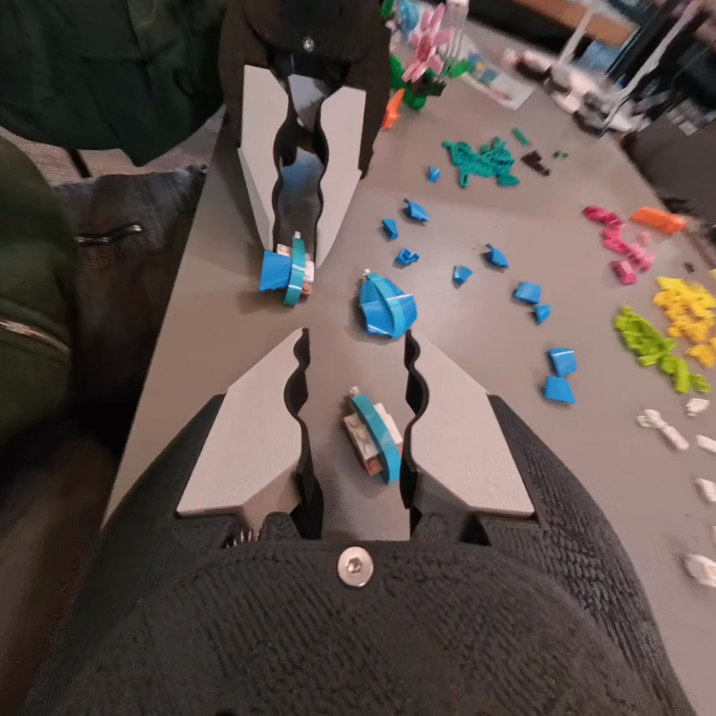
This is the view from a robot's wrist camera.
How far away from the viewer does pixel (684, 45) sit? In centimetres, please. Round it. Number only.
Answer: 141
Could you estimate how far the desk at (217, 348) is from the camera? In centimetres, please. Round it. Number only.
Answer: 17
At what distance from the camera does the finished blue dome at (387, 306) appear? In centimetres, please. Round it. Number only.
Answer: 19
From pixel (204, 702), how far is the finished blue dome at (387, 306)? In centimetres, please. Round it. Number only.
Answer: 17
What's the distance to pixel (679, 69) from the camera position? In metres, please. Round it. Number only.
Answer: 1.53
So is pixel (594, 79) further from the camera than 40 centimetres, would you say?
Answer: Yes
